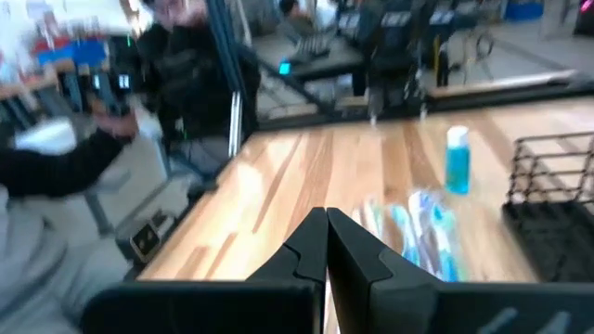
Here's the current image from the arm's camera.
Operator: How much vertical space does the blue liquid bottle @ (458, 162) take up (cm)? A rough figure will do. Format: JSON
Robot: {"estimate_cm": 9}
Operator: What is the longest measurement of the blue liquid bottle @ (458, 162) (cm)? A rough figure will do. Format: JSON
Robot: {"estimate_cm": 9}
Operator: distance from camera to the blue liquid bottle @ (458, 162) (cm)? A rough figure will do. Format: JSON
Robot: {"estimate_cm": 40}
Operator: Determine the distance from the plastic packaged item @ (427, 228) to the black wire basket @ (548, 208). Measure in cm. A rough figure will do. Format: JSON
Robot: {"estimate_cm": 14}
